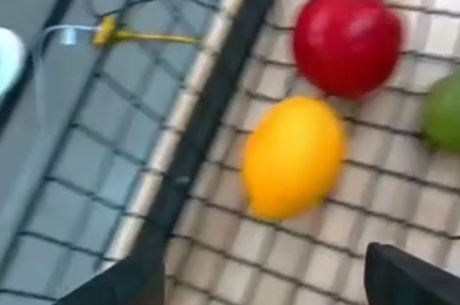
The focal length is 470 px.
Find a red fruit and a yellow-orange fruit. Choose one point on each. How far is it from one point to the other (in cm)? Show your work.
Red fruit: at (347, 41), depth ≈ 26.5 cm
Yellow-orange fruit: at (291, 156), depth ≈ 26.3 cm
Gap in the image plane ≈ 7.2 cm
Depth gap = 26.5 - 26.3 = 0.2 cm
Distance = sqrt(gap in the image plane^2 + depth gap^2) = sqrt(7.2^2 + 0.2^2) = 7.2 cm
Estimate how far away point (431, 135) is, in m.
0.276
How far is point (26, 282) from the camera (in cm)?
127.3
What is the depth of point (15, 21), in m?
1.610
